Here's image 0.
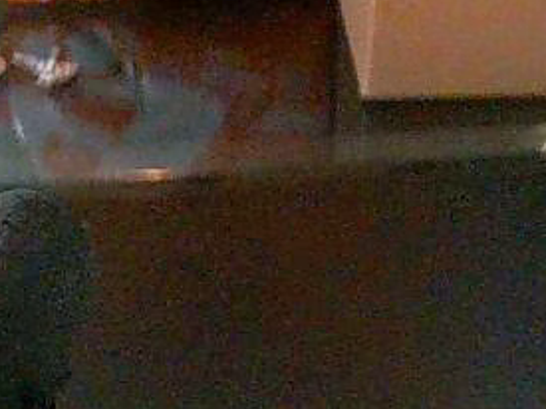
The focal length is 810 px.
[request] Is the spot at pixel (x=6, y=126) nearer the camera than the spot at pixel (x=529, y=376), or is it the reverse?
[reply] spot at pixel (x=6, y=126)
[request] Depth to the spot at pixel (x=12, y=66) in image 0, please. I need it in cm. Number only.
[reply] 55
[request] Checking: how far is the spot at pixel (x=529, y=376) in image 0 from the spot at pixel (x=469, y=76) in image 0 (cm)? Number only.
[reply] 24
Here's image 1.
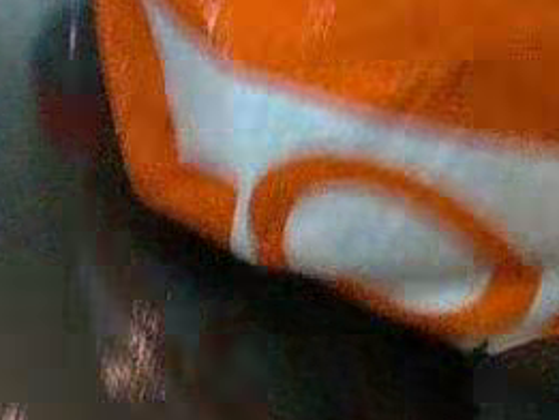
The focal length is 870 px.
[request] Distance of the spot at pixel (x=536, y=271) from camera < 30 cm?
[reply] yes
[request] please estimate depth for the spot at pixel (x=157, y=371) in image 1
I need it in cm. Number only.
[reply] 19
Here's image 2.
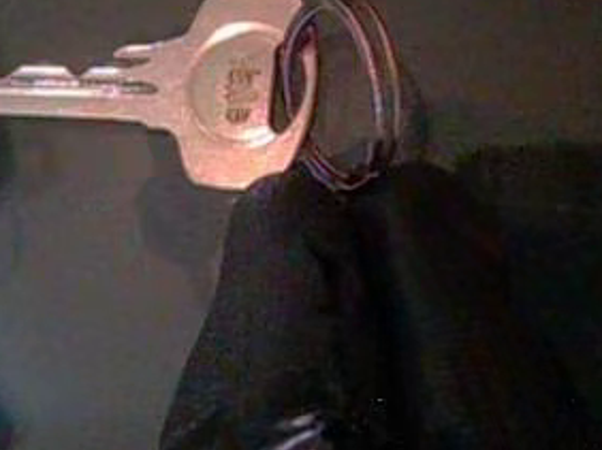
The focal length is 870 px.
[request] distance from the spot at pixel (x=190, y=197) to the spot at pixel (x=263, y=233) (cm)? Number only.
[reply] 4
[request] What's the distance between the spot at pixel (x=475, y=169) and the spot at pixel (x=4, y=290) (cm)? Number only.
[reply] 7
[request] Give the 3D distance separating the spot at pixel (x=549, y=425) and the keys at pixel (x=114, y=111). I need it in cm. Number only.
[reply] 8
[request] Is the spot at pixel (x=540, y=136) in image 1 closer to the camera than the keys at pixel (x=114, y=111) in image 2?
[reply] no
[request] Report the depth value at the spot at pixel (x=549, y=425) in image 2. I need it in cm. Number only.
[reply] 7
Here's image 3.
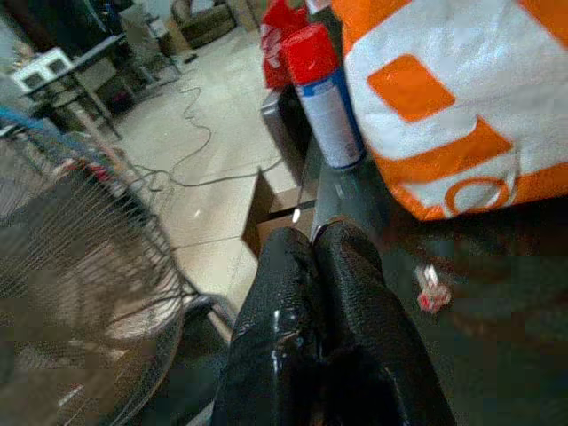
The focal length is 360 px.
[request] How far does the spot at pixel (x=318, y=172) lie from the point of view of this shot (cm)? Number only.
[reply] 55
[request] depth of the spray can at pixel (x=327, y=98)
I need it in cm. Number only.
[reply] 45
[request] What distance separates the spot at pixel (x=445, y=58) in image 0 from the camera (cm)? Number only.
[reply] 48
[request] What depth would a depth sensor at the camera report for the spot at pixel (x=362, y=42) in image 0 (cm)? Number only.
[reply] 50
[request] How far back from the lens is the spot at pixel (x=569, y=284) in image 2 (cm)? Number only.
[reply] 11
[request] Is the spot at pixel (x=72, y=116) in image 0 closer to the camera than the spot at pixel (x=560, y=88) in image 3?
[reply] no
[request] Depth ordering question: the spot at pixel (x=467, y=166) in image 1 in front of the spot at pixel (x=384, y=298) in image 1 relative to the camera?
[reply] yes
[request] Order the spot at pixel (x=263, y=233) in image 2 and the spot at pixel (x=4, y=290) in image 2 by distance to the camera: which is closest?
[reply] spot at pixel (x=263, y=233) in image 2
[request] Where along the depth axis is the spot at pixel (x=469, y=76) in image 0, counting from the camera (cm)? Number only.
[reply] 49
